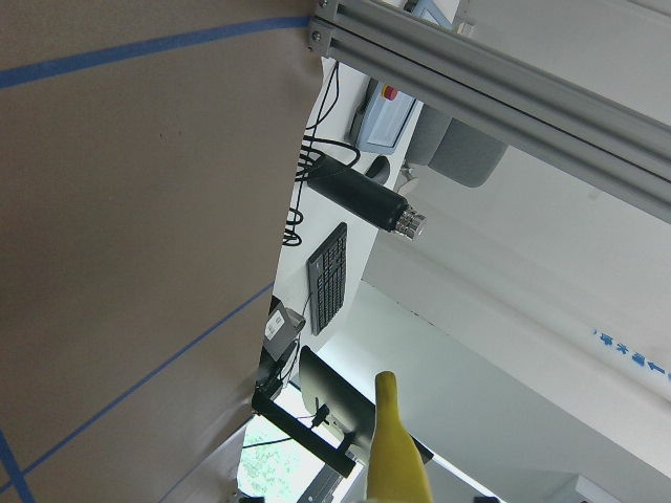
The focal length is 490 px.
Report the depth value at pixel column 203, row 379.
Maybe 73.6 cm.

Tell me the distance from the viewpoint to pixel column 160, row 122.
39.4 cm, roughly.

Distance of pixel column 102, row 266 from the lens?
About 42.5 cm.

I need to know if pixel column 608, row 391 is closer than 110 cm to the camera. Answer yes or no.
no

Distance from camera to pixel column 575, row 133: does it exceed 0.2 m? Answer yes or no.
yes

